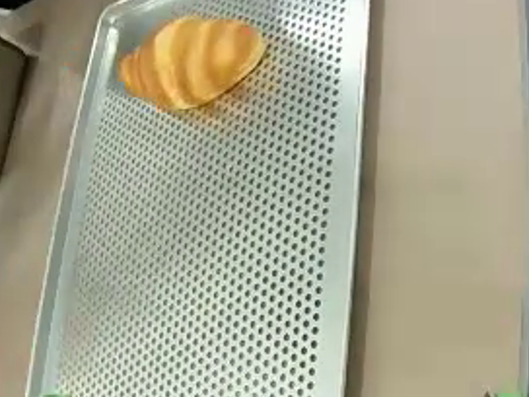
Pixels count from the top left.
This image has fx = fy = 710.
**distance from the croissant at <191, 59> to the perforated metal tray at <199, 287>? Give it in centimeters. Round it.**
16

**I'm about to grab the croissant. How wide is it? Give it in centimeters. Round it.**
7

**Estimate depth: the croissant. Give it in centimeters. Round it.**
50

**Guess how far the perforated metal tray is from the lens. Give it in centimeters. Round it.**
48

